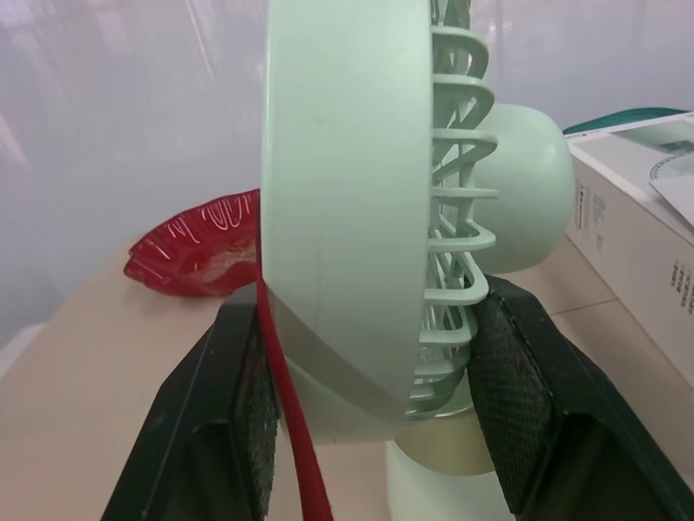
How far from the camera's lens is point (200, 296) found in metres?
0.433

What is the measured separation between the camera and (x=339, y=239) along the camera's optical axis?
0.063 metres

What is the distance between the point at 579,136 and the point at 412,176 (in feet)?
1.304

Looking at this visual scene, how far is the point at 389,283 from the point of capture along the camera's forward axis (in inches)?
2.52

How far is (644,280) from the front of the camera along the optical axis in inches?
10.60

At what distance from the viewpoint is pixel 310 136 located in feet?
0.208

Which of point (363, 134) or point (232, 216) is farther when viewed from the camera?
point (232, 216)

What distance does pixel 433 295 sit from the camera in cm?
7.1

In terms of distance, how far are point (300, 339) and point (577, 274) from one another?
33.9 centimetres

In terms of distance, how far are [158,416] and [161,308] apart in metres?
0.405

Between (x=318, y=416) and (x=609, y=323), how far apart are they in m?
0.281

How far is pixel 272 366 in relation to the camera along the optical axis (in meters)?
0.066

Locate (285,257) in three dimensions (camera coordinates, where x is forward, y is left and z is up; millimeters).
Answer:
(64, 9, 0)

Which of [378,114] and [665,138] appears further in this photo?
[665,138]

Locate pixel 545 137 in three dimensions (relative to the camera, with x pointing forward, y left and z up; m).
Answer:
(0.106, -0.050, 0.030)

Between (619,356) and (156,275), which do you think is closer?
(619,356)

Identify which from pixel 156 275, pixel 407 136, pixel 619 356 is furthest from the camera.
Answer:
pixel 156 275

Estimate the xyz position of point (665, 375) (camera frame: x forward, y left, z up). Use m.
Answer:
(0.243, -0.184, -0.067)

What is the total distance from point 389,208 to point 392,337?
0.066 feet

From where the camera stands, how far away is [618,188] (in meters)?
0.290

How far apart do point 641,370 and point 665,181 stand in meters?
0.115

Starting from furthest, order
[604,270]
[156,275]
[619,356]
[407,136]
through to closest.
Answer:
[156,275]
[604,270]
[619,356]
[407,136]

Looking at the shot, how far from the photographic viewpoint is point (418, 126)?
0.206 feet
